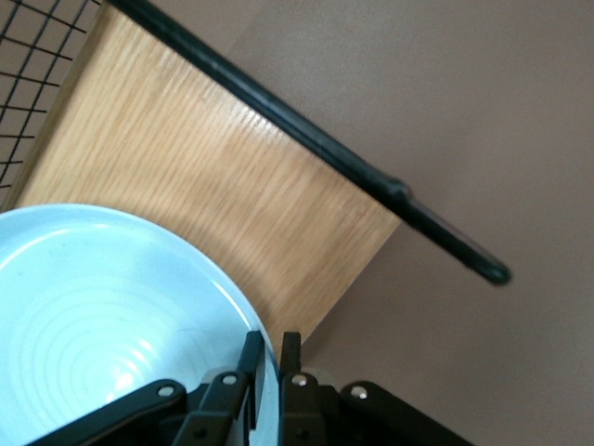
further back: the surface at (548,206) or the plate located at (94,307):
surface at (548,206)
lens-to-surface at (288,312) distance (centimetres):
17.3
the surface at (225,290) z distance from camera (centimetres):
16.1
